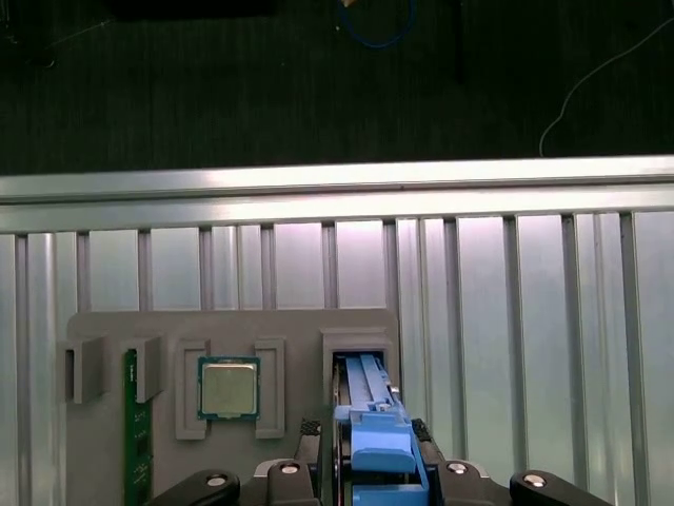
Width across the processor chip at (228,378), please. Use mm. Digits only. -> 35
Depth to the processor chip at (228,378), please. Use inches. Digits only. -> 9.7
